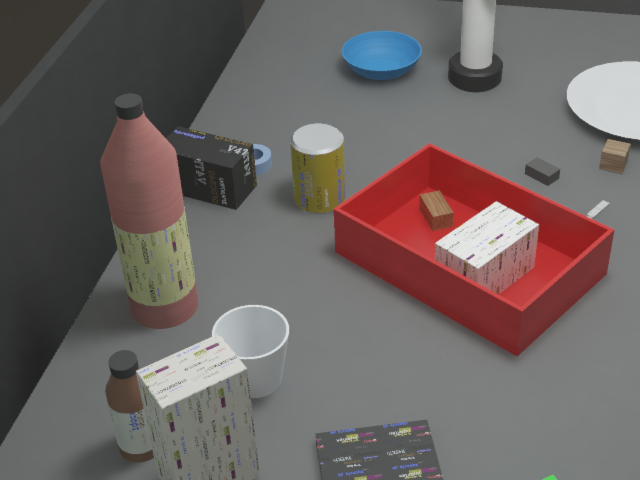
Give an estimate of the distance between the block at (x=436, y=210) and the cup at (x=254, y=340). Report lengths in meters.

Approximately 0.34 m.

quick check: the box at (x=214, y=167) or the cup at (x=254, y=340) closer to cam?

I'd say the cup.

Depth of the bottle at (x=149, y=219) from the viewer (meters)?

I'd estimate 1.26 m.

